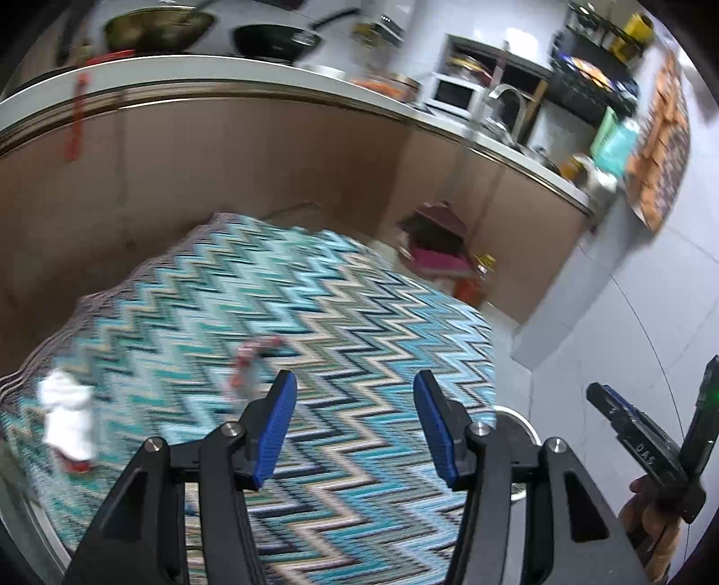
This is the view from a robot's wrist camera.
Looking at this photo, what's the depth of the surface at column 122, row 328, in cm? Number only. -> 26.6
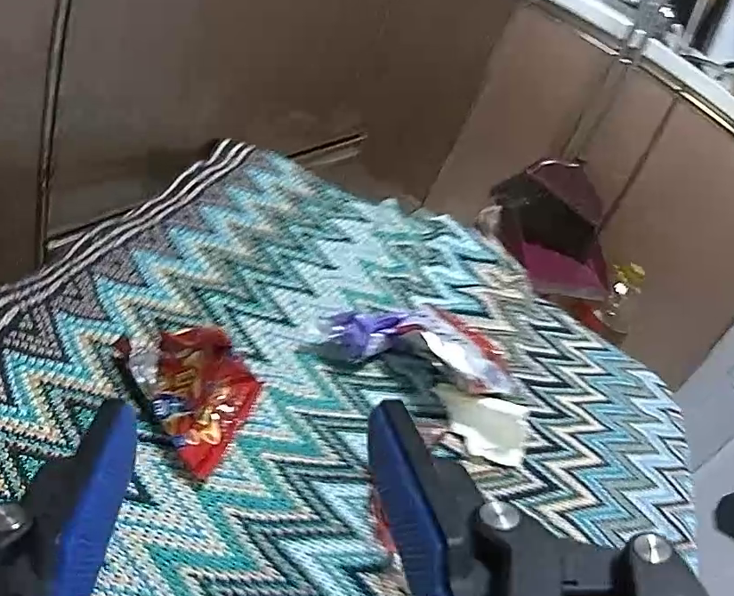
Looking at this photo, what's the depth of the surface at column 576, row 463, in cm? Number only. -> 40.6
